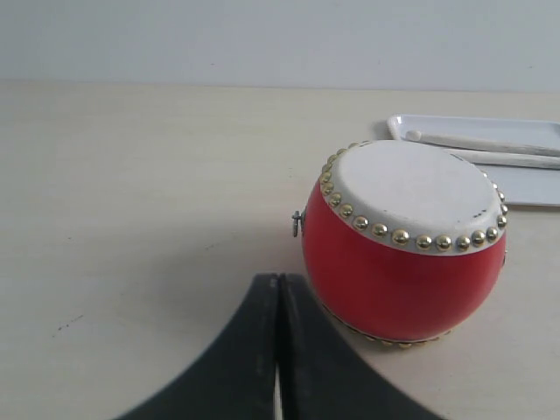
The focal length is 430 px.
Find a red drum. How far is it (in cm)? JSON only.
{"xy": [403, 220], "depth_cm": 24.7}
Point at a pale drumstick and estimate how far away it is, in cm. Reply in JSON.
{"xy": [461, 142], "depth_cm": 56.1}
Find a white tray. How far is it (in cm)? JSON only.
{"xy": [526, 185], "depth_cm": 48.5}
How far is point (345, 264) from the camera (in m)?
0.266
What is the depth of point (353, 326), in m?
0.303
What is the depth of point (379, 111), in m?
0.631
